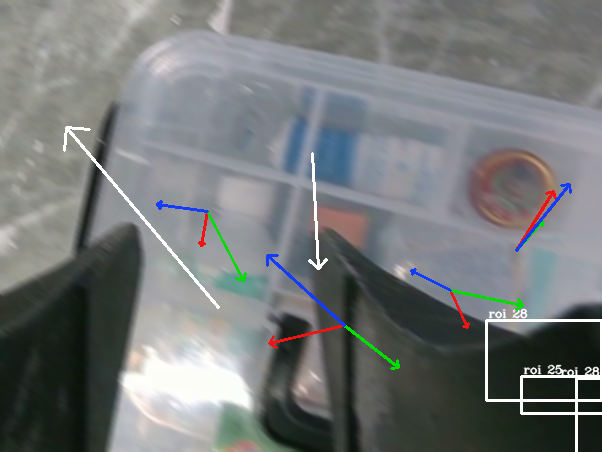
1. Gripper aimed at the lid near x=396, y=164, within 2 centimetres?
no
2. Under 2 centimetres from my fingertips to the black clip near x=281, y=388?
no
